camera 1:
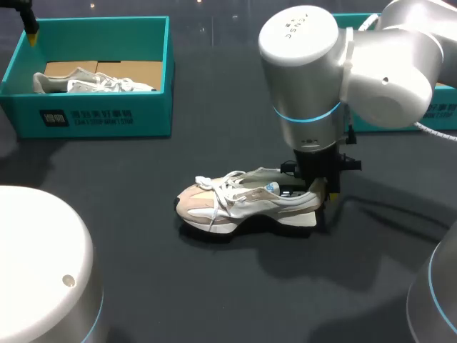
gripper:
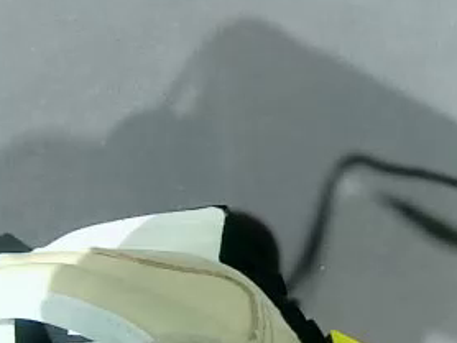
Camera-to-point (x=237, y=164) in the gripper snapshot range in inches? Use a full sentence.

As far as I can tell, point (x=237, y=164) in the gripper snapshot is 8.8 inches from the camera.

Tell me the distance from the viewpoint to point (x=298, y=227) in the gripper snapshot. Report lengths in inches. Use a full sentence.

Point (x=298, y=227) in the gripper snapshot is at a depth of 8.6 inches.

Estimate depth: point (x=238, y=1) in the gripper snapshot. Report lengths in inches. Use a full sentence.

The depth of point (x=238, y=1) in the gripper snapshot is 9.6 inches.

